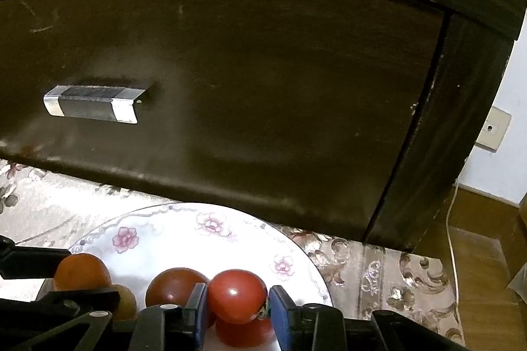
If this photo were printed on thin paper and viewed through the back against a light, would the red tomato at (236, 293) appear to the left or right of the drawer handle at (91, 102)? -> left
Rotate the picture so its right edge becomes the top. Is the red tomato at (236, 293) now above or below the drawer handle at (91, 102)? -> above
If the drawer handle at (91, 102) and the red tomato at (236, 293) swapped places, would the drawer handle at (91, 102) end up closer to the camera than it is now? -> yes
